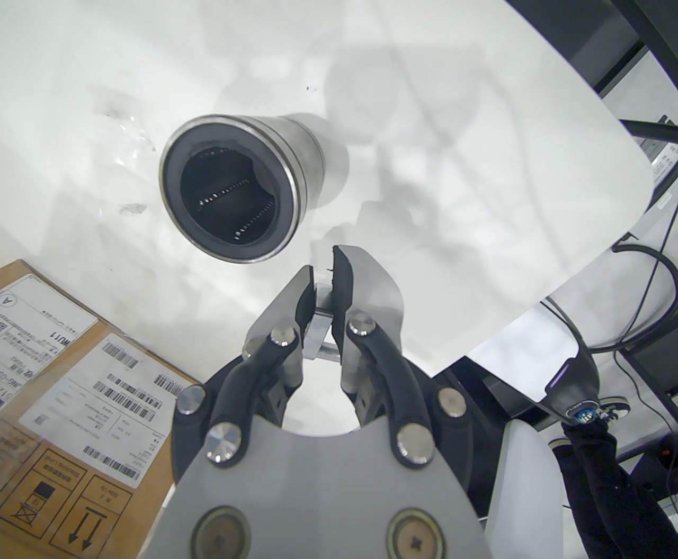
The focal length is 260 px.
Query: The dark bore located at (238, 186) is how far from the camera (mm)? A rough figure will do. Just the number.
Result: 130
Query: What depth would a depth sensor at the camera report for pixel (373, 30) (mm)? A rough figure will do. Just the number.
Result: 108
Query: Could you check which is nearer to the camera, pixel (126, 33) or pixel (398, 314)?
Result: pixel (398, 314)
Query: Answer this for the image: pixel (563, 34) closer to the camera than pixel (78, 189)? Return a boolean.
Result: True
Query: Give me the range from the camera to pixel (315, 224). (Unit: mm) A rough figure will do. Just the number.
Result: 160
